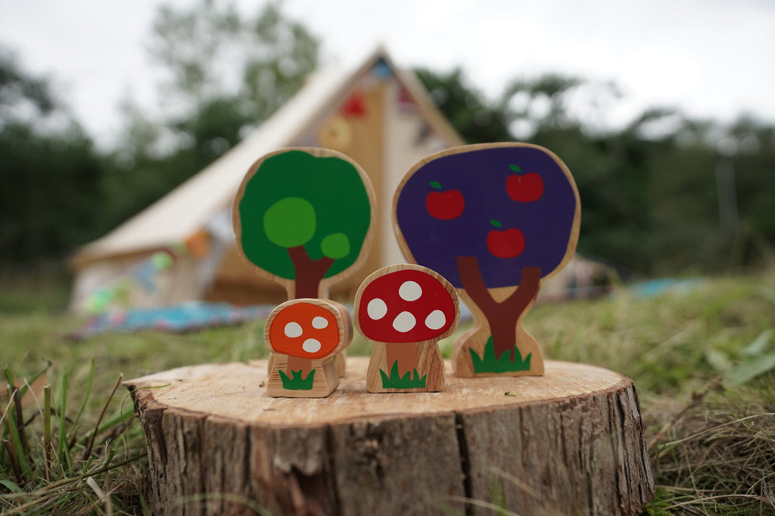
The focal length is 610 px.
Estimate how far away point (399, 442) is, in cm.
30.7
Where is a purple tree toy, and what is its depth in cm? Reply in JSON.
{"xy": [491, 240], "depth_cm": 42.1}
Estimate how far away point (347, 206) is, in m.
0.416
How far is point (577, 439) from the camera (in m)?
0.333
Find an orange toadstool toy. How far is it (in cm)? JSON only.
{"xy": [306, 346], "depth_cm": 36.6}
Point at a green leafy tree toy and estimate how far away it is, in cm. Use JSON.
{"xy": [305, 218], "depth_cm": 41.9}
